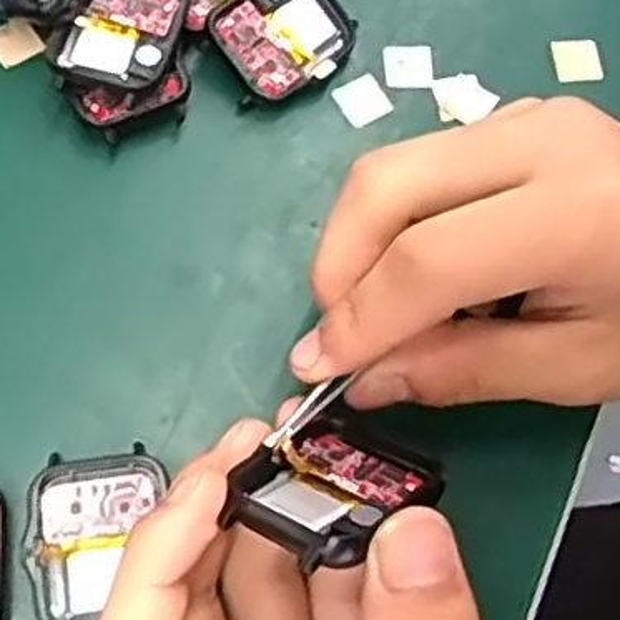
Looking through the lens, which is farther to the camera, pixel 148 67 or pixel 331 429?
pixel 148 67

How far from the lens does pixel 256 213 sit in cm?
29.8

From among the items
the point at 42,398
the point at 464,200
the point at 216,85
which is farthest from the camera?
the point at 216,85

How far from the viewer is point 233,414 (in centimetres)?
28.2

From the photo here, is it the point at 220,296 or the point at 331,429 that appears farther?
the point at 220,296

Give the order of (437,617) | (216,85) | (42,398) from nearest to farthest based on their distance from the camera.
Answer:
(437,617) → (42,398) → (216,85)

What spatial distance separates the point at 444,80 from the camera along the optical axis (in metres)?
0.320

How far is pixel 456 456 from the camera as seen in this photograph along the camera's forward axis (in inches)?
11.63

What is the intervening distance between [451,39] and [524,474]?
143mm

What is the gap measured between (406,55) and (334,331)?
130 mm

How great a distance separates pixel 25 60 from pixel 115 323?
93 millimetres

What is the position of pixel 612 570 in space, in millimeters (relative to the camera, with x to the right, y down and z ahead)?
(132, 114, 444)

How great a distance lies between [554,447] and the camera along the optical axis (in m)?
0.288

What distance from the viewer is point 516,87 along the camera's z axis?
0.323 m

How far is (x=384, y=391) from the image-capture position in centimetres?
24.3

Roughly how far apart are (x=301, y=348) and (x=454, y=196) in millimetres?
52

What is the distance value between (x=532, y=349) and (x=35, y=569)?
138 millimetres

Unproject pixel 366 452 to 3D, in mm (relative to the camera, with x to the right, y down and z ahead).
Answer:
(13, 33, 233)

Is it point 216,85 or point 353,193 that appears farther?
point 216,85

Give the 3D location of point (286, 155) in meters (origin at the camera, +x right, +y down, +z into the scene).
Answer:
(-0.007, -0.049, 0.305)

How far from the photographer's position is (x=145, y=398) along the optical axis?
28.0 centimetres

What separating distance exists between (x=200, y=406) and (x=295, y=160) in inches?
3.27

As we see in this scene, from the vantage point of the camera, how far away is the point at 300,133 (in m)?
0.307
